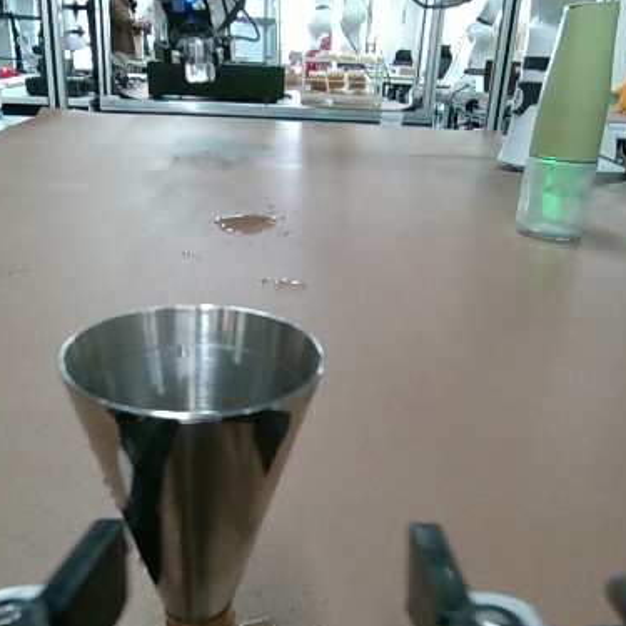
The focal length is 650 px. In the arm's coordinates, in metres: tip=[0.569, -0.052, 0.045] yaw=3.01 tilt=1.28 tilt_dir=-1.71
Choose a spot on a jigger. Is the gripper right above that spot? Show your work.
Jigger: at (192, 396)
Spot straight below the gripper: (266, 568)
Error right in the picture: about -0.016 m
Error up in the picture: about -0.006 m (as if seen from straight overhead; perspective puts the point's pixel above the landing spot)
Picture right, in the arm's axes = (cos(yaw), sin(yaw)) = (cos(3.01), sin(3.01)) = (-0.991, 0.131)
Picture up, in the arm's axes = (-sin(yaw), cos(yaw)) = (-0.131, -0.991)
Move = error right * picture right + error up * picture up = -0.016 * (-0.991, 0.131) + (-0.006) * (-0.131, -0.991) = (0.017, 0.004) m
Target = tip + move = (0.569, -0.052) + (0.017, 0.004) = (0.586, -0.048) m
Distance to move = sqrt(0.017^2 + 0.004^2) = 0.017 m
Lined up (within 0.02 m)? 0.017 < 0.02, so yes
